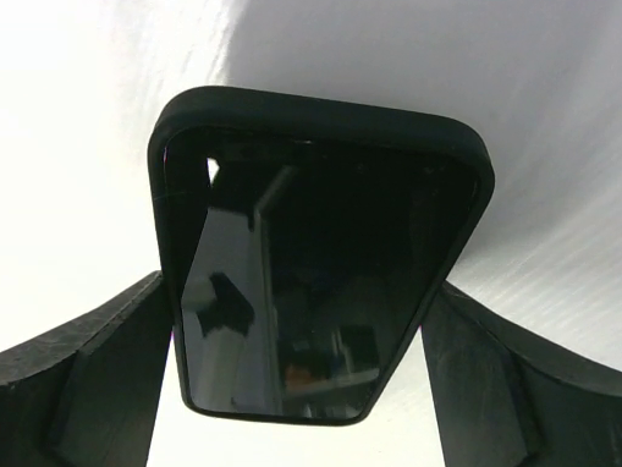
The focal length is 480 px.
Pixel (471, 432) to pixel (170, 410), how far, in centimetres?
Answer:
18.1 centimetres
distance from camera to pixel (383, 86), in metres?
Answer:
0.116 metres
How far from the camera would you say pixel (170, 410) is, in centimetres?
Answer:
24.3 centimetres
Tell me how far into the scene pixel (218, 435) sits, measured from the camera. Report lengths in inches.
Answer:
10.0 inches
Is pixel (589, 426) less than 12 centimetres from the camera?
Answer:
Yes
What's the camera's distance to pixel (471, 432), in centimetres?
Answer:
10.4 centimetres
